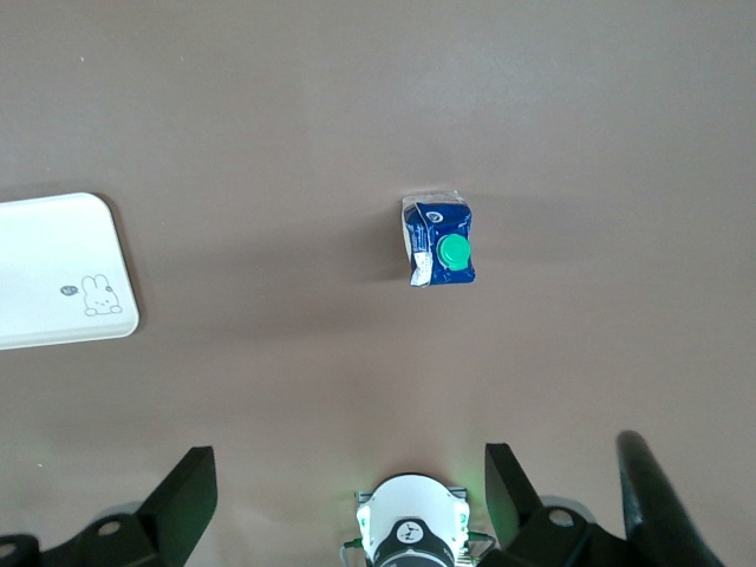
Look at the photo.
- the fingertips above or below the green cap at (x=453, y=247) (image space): below
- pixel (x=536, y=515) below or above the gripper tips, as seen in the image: below
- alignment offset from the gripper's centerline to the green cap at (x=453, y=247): right by 0.08 metres, then up by 0.06 metres
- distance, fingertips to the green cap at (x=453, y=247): 0.30 metres
